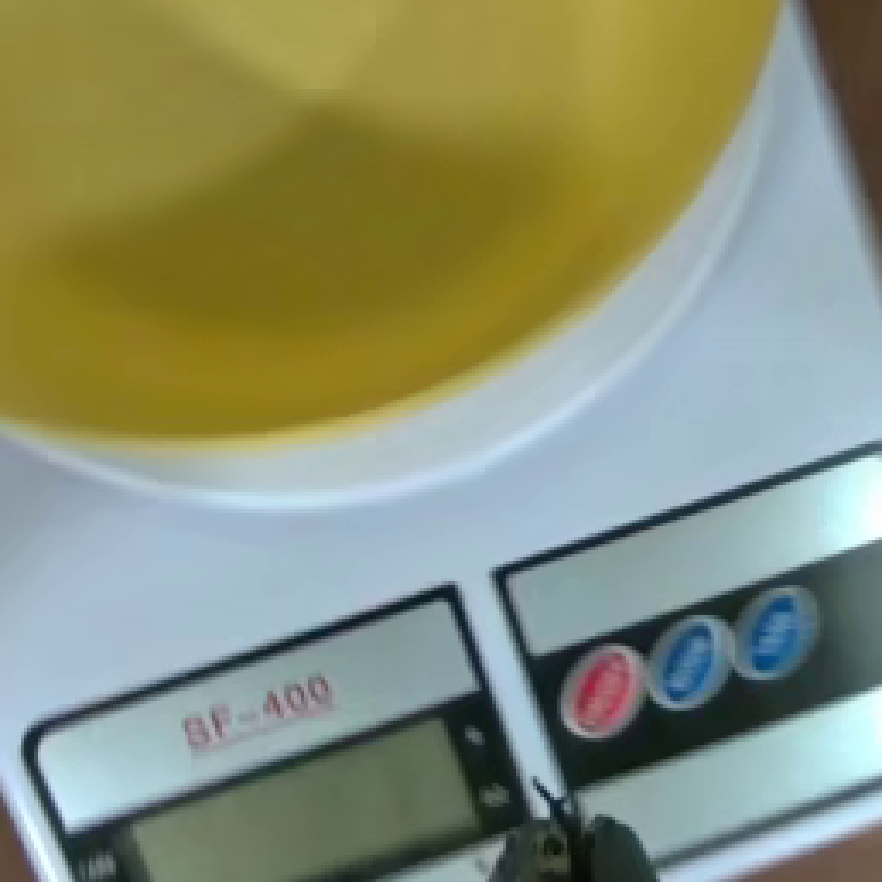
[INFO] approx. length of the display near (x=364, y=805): 5.0 cm
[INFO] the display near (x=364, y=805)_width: 1.7 cm
